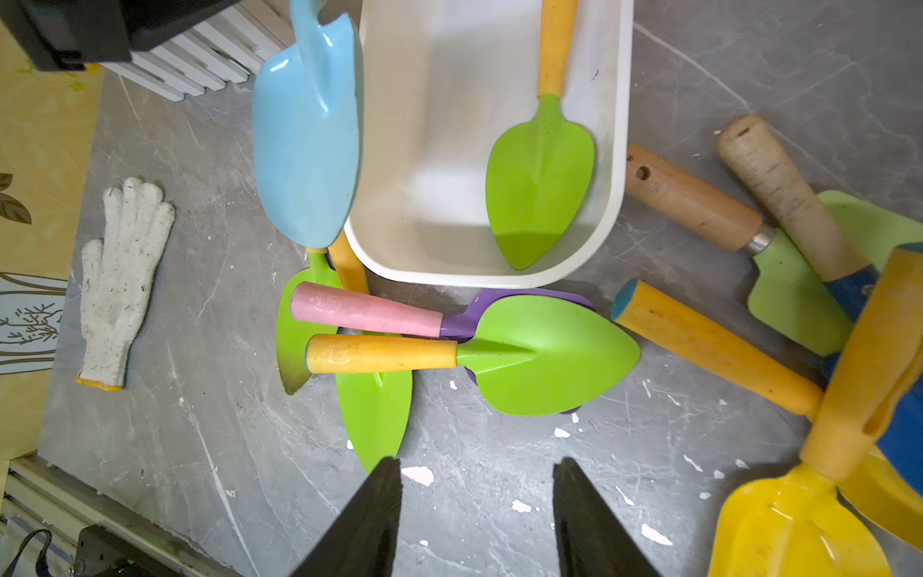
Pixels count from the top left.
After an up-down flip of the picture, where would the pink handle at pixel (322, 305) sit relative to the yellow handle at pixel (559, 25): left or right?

left

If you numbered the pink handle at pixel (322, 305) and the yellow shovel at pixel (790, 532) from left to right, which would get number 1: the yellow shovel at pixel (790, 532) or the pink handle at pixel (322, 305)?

the pink handle

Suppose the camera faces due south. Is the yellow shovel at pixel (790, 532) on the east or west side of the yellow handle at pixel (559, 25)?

west

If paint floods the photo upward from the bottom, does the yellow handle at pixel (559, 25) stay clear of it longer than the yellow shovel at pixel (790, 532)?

yes

